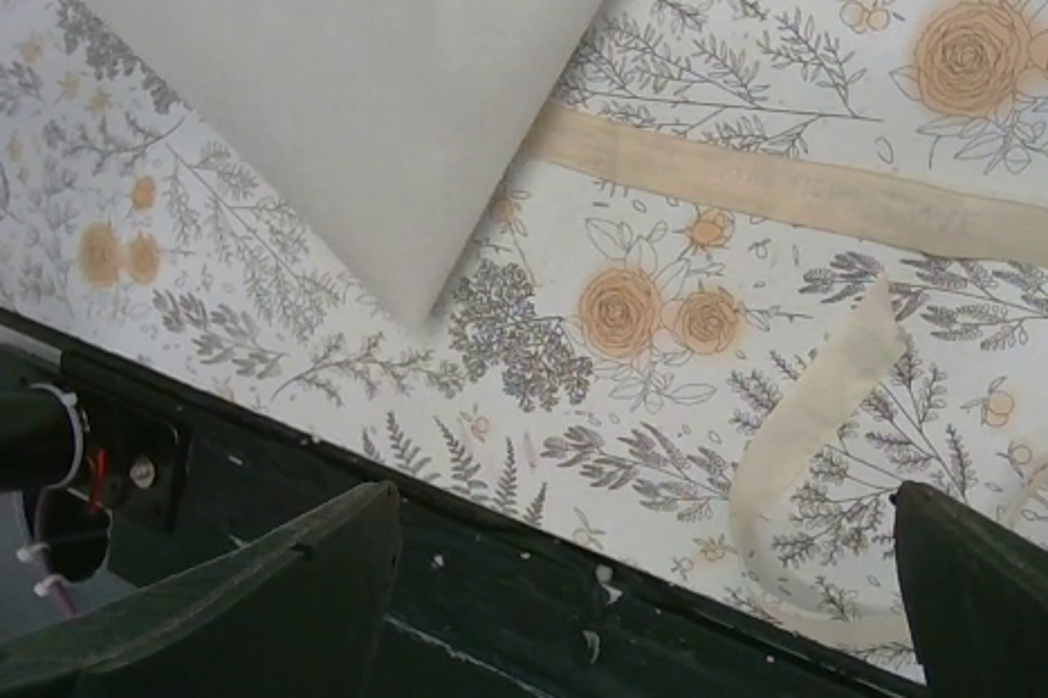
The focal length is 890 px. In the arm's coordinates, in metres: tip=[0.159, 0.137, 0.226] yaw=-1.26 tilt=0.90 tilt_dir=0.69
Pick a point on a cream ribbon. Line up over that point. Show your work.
Cream ribbon: pixel (892, 209)
Going straight down, the gripper lands at: (888, 409)
Offset right in the picture: about 0.001 m
Offset up in the picture: about 0.076 m
Picture right, in the arm's axes = (cos(yaw), sin(yaw)) = (cos(-1.26), sin(-1.26)) = (0.306, -0.952)
Picture up, in the arm's axes = (-sin(yaw), cos(yaw)) = (0.952, 0.306)
Move = offset right * picture right + offset up * picture up = 0.001 * (0.306, -0.952) + 0.076 * (0.952, 0.306) = (0.073, 0.022) m
New position = tip + move = (0.159, 0.137) + (0.073, 0.022) = (0.232, 0.159) m
Length of the move = sqrt(0.073^2 + 0.022^2) = 0.076 m
Lined up to begin with (within 0.02 m)? 0.076 >= 0.02, so no
